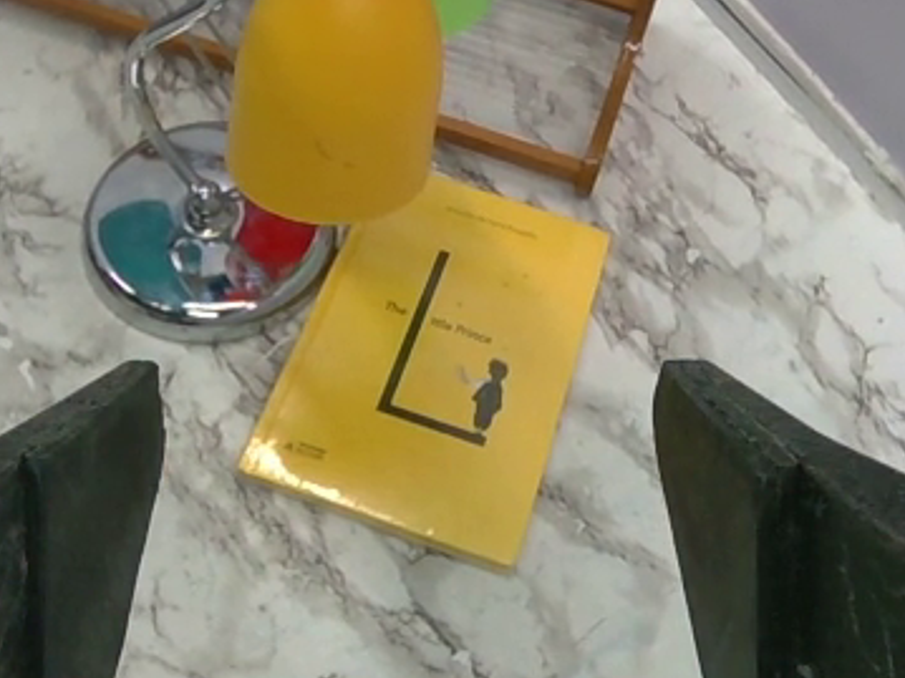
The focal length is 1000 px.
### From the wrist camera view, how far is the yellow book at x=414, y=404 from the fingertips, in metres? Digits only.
0.386

